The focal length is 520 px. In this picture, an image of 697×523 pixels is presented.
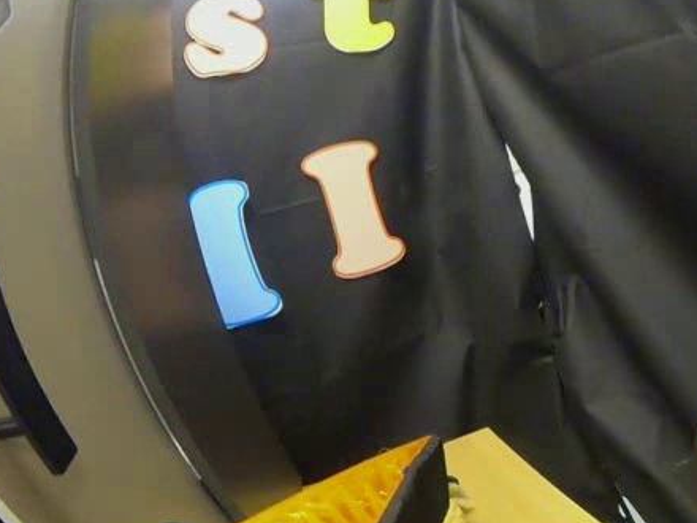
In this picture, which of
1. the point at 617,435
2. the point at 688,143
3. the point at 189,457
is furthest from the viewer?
the point at 617,435

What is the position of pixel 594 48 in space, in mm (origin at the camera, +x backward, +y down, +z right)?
(-693, -407, 378)

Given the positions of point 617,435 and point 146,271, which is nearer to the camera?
point 146,271

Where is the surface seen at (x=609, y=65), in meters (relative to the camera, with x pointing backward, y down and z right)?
(-0.671, -0.362, 0.392)

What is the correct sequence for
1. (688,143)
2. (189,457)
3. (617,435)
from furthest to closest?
(617,435) → (688,143) → (189,457)

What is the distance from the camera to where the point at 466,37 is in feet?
3.528

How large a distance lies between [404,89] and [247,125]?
386 millimetres

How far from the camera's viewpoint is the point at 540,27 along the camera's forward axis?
81.5cm

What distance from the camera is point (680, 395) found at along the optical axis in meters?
0.712

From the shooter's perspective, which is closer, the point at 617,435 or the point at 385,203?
the point at 617,435

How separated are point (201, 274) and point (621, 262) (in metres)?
0.683

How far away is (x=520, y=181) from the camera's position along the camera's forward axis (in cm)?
106.1

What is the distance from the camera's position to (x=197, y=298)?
58.0 cm

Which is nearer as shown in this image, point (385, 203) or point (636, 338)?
point (636, 338)

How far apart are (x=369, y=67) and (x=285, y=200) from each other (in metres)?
0.397

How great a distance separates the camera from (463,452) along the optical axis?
89.1 cm

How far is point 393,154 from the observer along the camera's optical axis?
113.3 centimetres

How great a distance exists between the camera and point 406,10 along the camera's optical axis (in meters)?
1.123

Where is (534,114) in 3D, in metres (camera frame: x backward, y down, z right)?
(-0.925, -0.337, 0.358)

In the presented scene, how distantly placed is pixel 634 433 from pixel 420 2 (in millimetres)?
1243

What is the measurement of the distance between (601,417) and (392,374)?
18.71 inches

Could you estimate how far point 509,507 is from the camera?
66.7 cm

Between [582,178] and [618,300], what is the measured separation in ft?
0.883
